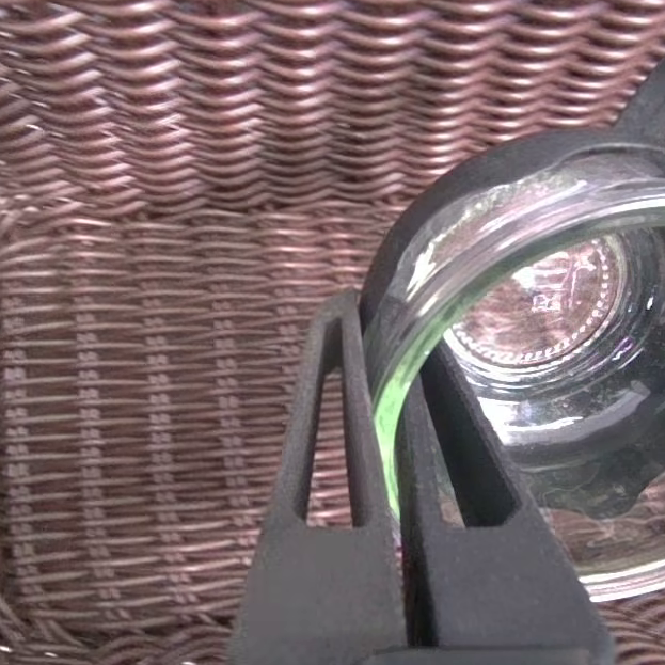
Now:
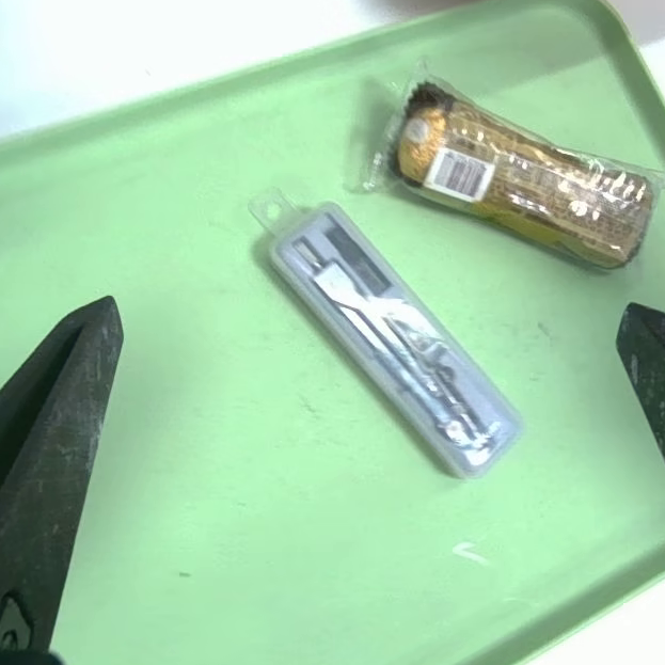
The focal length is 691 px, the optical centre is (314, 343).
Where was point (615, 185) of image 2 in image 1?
out of view
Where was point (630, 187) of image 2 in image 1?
out of view
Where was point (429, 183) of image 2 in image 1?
out of view
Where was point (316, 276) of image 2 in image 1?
out of view
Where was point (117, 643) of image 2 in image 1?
out of view
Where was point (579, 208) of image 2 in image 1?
out of view
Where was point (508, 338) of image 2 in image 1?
out of view
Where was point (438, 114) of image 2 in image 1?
out of view
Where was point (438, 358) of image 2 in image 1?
out of view
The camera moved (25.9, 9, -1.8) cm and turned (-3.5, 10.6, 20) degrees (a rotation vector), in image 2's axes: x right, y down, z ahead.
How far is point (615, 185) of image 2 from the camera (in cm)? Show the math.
Same point in image 1: out of view, so can't triangulate
Estimated depth ≈ 29.1 cm
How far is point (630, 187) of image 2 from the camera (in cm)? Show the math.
Same point in image 1: out of view, so can't triangulate
Estimated depth ≈ 29.3 cm
